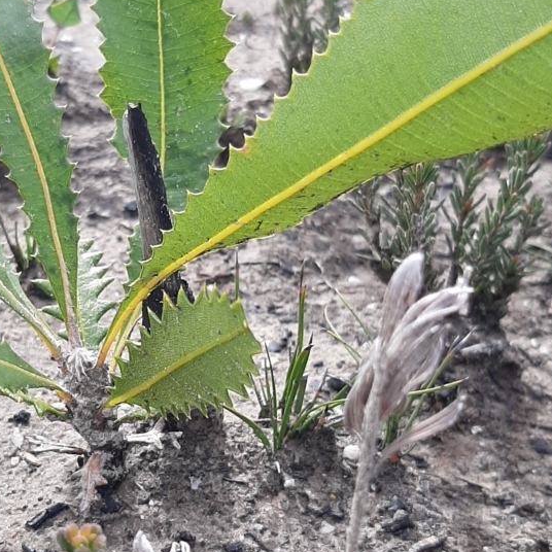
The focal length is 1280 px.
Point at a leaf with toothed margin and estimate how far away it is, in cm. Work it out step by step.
Pixel: (188, 357)
Edge pixels: (107, 405), (245, 323)
Apparent size = √((245 − 107)² + (405 − 323)²) = 161 px
Physical size ≈ 5.6 cm
Distance = focal length × physical size ÷ apparent size = 1280 × 5.6 ÷ 161 = 44.5 cm
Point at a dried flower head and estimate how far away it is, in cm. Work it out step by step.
Pixel: (405, 346)
Edge pixels: (357, 433), (421, 253)
Apparent size = √((421 − 357)² + (433 − 253)²) = 191 px
Physical size ≈ 5.0 cm
Distance = focal length × physical size ÷ apparent size = 1280 × 5.0 ÷ 191 = 33.5 cm
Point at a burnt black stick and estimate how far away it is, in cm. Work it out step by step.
Pixel: (149, 205)
Edge pixels: (135, 104), (162, 316)
Apparent size = √((162 − 135)² + (316 − 104)²) = 214 px
Physical size ≈ 8.2 cm
Distance = focal length × physical size ÷ apparent size = 1280 × 8.2 ÷ 214 = 49.0 cm
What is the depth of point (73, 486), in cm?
52.2
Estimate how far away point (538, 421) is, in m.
0.57
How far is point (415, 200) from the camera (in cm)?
58.2
